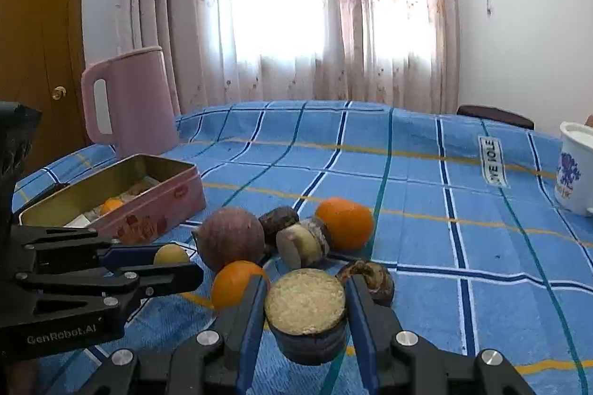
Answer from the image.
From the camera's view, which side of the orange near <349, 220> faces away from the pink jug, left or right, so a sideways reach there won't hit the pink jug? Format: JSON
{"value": "right"}
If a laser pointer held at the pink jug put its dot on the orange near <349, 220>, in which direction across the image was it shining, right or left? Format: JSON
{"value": "right"}
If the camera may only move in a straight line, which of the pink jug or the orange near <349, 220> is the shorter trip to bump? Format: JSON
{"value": "the orange"}
